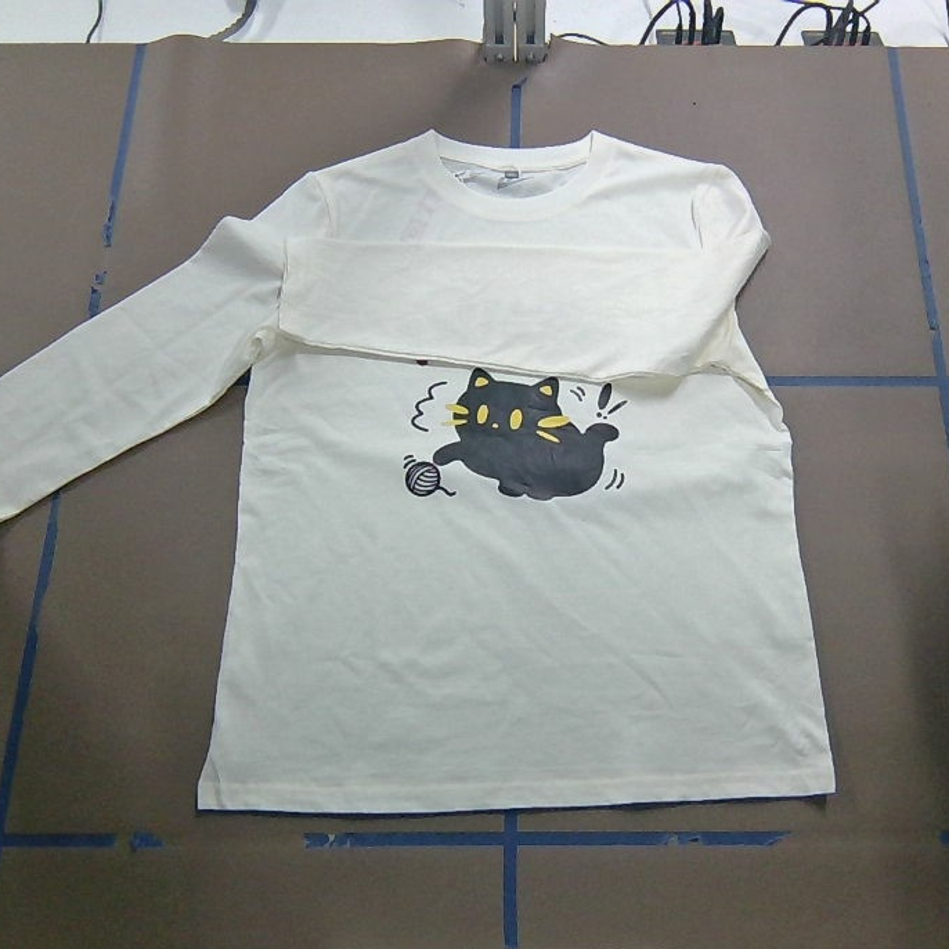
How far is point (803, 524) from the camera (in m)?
0.852
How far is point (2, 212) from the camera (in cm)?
96.2
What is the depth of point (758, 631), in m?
0.816
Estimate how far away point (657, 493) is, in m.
0.854
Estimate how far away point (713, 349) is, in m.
0.899
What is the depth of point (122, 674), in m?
0.796
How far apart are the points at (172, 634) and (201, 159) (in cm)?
48.8
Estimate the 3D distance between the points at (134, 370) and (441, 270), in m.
0.301
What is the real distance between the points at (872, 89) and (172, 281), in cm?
74.7
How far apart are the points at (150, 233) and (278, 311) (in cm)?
16.5
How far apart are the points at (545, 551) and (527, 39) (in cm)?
54.7
